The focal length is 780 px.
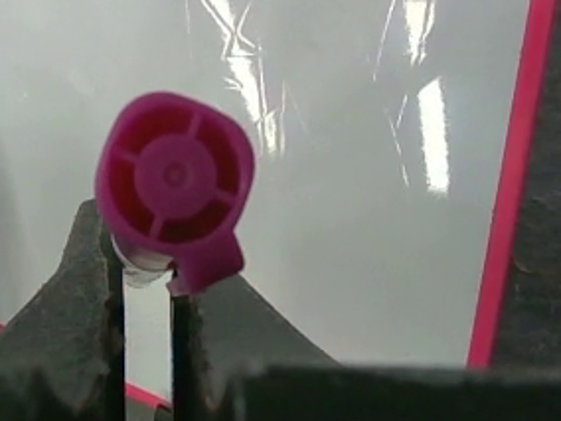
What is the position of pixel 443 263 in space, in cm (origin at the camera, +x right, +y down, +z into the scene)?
(4.8, 1.5, 24.4)

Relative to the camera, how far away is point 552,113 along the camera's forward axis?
325mm

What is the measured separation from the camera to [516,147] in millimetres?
228

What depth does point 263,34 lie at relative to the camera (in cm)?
24.5

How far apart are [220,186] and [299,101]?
165 mm

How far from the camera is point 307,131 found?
0.247 metres

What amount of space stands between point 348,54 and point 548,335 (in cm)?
14.2

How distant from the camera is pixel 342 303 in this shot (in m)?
0.265

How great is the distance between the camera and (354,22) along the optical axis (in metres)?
0.227

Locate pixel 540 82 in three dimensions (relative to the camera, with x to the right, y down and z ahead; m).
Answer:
(0.069, -0.035, 0.217)

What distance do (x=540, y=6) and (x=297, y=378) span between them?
18.6 centimetres

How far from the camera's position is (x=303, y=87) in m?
0.242

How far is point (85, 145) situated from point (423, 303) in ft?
0.441

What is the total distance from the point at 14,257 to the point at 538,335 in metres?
0.212

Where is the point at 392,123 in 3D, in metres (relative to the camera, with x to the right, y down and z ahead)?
(0.032, -0.026, 0.232)

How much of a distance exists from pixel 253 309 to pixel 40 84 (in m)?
0.221

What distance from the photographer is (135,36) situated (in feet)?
0.868

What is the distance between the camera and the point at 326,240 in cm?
25.9
